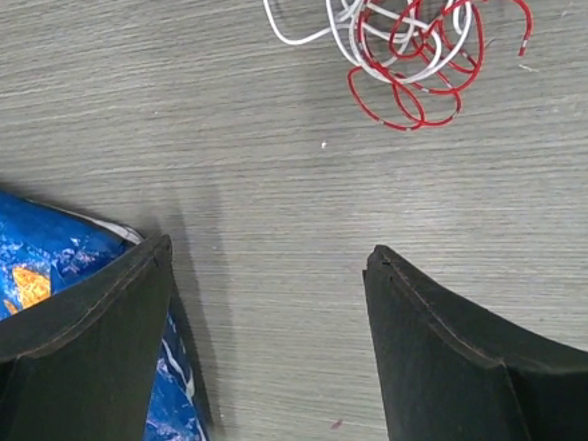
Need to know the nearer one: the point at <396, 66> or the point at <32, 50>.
The point at <396, 66>

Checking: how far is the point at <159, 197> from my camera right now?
29.7 cm

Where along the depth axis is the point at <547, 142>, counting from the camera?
22.6 cm

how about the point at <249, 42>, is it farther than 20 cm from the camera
Yes

